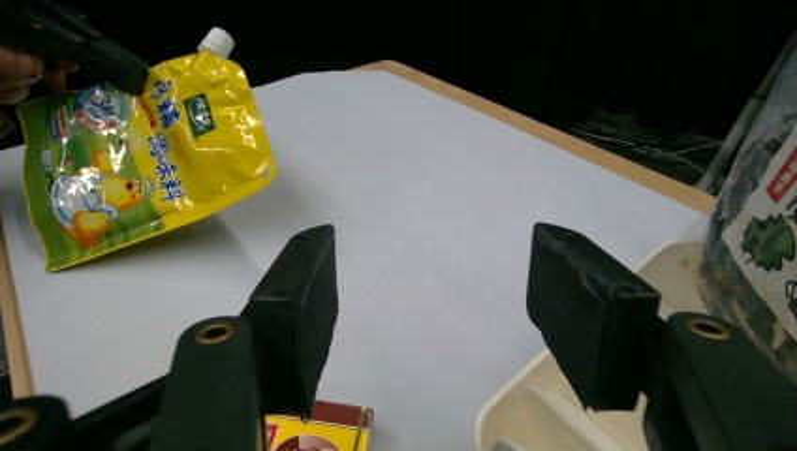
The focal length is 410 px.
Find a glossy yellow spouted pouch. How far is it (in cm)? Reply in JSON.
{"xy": [145, 160], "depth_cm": 31.3}
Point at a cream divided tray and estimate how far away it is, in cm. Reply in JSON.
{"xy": [532, 418], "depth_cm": 18.5}
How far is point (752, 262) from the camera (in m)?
0.199
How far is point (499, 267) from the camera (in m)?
0.321
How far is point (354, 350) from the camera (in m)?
0.263
